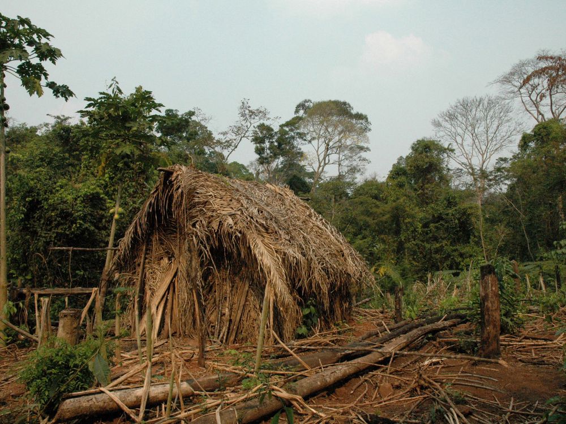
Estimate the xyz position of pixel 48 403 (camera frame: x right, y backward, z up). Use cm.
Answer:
(-209, -354, -171)

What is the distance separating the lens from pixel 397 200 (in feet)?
56.3

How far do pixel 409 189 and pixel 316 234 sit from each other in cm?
1318

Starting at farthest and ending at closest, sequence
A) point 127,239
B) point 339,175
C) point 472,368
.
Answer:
point 339,175
point 127,239
point 472,368

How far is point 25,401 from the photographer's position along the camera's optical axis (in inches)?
158

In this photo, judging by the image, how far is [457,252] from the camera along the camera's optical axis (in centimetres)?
1638

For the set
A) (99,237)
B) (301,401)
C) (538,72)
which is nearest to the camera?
(301,401)

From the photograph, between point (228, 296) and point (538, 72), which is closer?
point (228, 296)

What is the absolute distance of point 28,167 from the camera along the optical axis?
11.4m

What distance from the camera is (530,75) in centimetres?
2445

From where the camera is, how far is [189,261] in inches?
243

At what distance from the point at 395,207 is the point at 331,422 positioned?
46.0 ft

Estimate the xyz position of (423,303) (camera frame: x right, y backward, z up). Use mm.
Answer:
(3421, -9695, -2246)

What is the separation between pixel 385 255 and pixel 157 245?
39.0 ft

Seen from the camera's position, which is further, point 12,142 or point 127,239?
point 12,142

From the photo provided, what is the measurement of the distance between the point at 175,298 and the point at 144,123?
3.05 m

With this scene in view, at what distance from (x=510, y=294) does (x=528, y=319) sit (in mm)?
1846

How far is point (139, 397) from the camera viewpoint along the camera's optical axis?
3736 mm

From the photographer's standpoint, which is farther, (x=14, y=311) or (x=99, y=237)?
(x=99, y=237)

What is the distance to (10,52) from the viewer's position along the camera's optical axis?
5957mm

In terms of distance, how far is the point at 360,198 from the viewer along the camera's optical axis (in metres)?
18.7

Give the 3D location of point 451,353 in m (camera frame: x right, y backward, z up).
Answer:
(2.48, -5.82, -2.07)

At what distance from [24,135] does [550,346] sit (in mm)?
22269
